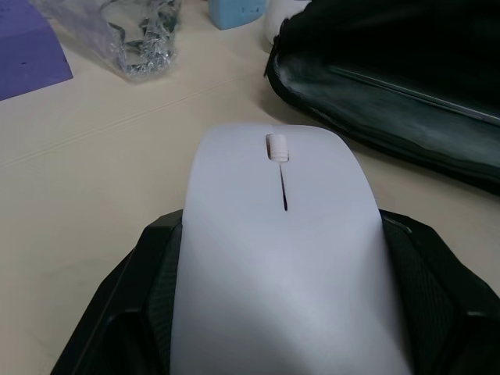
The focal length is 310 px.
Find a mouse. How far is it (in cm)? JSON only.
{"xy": [287, 291], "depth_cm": 7.0}
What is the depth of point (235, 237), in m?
0.08
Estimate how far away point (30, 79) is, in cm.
26.4
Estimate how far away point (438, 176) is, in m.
0.20
